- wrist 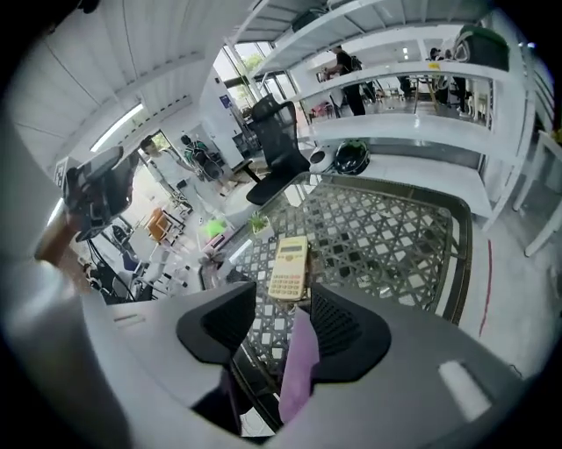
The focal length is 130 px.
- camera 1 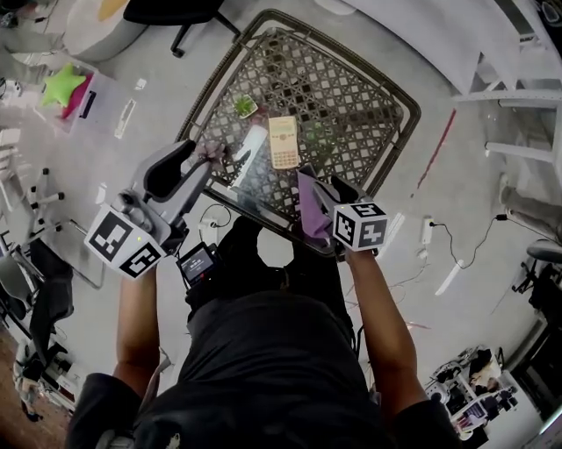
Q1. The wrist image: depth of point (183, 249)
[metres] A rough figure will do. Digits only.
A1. 2.2

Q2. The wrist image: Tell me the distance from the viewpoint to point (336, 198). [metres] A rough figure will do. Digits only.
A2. 0.4

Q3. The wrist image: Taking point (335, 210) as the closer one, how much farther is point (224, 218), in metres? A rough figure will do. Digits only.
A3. 1.3

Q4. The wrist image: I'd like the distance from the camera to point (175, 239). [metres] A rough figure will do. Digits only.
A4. 2.6

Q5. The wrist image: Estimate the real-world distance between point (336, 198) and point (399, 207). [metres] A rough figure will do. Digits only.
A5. 0.2

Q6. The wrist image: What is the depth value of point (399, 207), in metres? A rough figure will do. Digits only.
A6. 0.3

